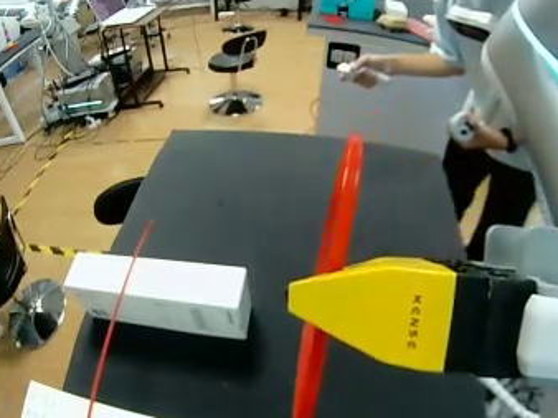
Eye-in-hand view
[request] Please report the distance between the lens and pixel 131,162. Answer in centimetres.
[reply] approximately 209.7 cm
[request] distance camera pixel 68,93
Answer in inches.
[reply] approximately 88.8 in
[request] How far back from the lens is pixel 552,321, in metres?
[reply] approximately 0.060 m
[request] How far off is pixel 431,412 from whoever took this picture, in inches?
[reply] approximately 16.6 in
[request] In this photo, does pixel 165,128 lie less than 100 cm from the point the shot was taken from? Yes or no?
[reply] no
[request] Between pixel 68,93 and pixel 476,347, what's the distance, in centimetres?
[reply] approximately 292.0 cm
